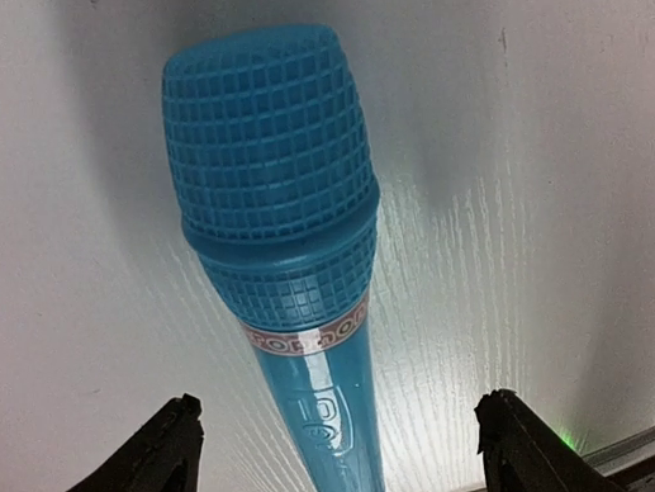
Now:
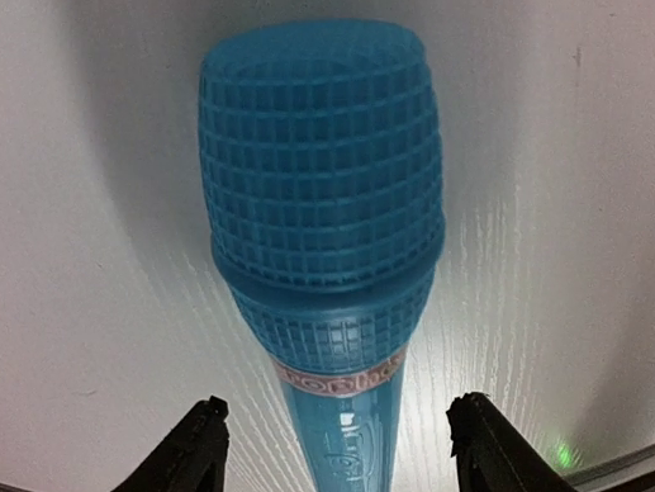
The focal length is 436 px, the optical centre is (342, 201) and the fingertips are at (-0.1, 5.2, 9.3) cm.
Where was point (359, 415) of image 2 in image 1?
[326, 377]
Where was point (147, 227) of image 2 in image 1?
[135, 221]
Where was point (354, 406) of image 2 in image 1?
[318, 366]
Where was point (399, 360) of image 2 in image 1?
[353, 321]
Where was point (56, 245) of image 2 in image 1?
[56, 245]
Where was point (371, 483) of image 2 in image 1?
[355, 458]
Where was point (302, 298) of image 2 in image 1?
[248, 251]
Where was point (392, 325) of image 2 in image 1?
[334, 279]
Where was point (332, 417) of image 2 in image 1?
[302, 381]
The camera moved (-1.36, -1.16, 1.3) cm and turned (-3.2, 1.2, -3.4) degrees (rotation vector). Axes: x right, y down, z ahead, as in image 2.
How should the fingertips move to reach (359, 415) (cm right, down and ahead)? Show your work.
In image 1: (326, 377)
Lens distortion: too large to triangulate
Estimated depth ≈ 9.6 cm
Right of the camera ≈ 0.4 cm
Down from the camera ≈ 5.1 cm
From the fingertips = (right, down, depth) − fingertips = (0.4, 5.1, 9.6) − (-0.1, 5.2, 9.3) = (0.5, -0.1, 0.3) cm
If I closed now, would that point be between the fingertips? yes
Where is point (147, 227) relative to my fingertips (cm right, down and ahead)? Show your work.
In image 1: (135, 221)
Lens distortion: large, but it mostly cancels out here
Corrected for the turn = (135, 221) rotated by (3.2, -1.2, 3.4) degrees = (124, 184)
Disparity in y = 184 − 227 = -43 px
Pixels from centre = 184 − 201 = -17 px
Depth = (focal length × move down − pixels from centre × move ahead) ÷ disparity = (436 × (-1.16) − (-17) × 1.3) ÷ (-43) = (-505.76 − (-22.1)) ÷ (-43) = -483.66 ÷ (-43) = 11.2 cm
Right of the camera ≈ -5.4 cm
Down from the camera ≈ 0.7 cm
From the fingertips = (right, down, depth) − fingertips = (-5.4, 0.7, 11.2) − (-0.1, 5.2, 9.3) = (-5.3, -4.5, 1.9) cm
If I closed now, would that point be between the fingertips? no
